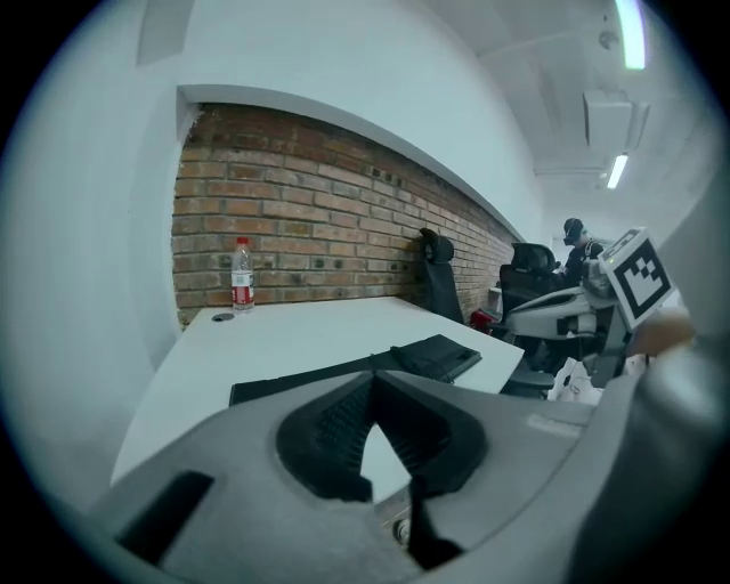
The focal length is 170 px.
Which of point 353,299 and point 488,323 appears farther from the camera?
point 488,323

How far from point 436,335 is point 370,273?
432 millimetres

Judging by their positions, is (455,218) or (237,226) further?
(455,218)

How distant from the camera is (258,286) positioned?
52.8cm

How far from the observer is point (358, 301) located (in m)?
0.710

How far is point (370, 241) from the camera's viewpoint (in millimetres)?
725

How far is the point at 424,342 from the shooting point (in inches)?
14.69

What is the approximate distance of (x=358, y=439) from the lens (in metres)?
0.085

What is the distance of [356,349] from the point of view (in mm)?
364

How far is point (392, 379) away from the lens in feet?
0.310

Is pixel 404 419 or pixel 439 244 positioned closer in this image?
pixel 404 419

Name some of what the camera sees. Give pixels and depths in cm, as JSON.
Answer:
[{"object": "keyboard", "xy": [438, 356], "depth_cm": 31.9}]

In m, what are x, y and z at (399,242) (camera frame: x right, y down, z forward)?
(0.151, -0.232, 0.816)

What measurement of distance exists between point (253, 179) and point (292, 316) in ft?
1.512

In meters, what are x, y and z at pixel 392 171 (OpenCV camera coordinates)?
(0.111, -0.547, 0.702)

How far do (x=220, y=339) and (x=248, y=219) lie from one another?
0.373 meters

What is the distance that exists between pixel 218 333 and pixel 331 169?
2.111 ft

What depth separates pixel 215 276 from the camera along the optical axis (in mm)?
443
